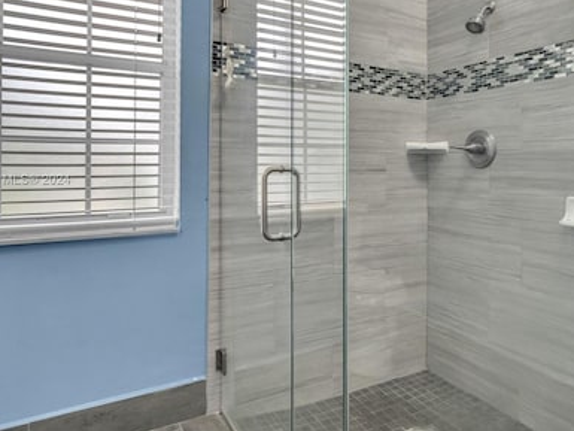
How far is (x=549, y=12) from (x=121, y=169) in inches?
67.0

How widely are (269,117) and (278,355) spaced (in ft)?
2.41

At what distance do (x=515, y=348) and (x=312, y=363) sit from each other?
91 centimetres

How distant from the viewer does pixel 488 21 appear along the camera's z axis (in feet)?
5.40

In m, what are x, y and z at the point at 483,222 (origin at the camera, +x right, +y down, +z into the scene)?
(0.82, 0.03, 1.73)

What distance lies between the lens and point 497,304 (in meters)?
1.69

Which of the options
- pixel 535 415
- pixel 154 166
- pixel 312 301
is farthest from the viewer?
pixel 154 166

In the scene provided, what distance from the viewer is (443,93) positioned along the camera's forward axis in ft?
6.25

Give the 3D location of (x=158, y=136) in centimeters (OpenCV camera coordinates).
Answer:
(-49, -32, 181)

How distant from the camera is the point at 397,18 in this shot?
6.47 ft

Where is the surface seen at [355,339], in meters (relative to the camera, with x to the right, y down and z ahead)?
(0.27, 0.46, 1.67)

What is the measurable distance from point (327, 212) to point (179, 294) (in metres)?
0.96

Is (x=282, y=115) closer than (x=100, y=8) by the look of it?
Yes

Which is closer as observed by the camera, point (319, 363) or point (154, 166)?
point (319, 363)

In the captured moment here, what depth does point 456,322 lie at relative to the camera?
1870 mm

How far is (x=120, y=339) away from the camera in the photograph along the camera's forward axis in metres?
1.83

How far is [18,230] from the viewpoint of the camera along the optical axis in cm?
166

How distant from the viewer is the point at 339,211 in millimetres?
1115

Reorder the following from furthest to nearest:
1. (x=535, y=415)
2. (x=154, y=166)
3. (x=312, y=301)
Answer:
1. (x=154, y=166)
2. (x=535, y=415)
3. (x=312, y=301)

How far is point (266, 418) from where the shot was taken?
59.7 inches

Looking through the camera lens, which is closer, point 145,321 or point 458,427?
point 458,427

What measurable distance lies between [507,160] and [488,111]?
0.23 metres

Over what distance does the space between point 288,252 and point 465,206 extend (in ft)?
3.09
